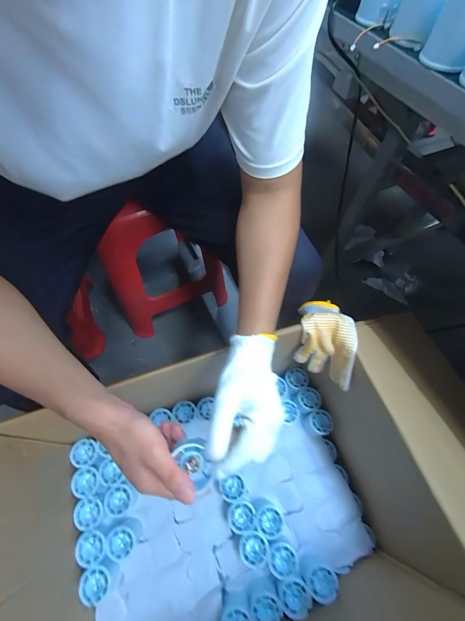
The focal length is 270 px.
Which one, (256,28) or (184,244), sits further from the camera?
(184,244)

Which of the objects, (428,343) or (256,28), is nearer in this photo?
(256,28)

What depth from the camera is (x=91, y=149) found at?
28.5cm

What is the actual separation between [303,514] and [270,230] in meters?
0.592

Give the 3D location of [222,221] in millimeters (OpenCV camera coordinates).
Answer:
(-17, -144, 451)

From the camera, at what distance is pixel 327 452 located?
0.620m

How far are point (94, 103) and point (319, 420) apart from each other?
65.3cm

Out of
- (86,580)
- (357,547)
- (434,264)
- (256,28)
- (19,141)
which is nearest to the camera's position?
(256,28)

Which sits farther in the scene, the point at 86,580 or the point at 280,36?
the point at 86,580

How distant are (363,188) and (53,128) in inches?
28.24

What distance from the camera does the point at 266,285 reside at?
35.1 centimetres

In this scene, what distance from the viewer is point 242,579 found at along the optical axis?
50.3 cm

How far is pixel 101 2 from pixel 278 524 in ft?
2.372

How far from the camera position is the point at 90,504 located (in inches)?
20.32

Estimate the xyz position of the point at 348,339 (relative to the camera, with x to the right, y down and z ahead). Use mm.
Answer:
(199, 52, 455)

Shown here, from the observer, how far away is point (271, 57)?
250 mm

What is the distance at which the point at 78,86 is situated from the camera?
226mm

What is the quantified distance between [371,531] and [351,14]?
883mm

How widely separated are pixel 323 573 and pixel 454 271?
3.164 feet

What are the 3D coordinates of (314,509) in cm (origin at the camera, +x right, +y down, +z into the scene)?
(18.0, 43.6, 55.6)

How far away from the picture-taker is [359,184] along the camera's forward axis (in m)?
0.740

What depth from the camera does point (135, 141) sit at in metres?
0.295

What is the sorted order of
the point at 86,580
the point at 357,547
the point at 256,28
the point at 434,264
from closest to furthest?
the point at 256,28 → the point at 86,580 → the point at 357,547 → the point at 434,264
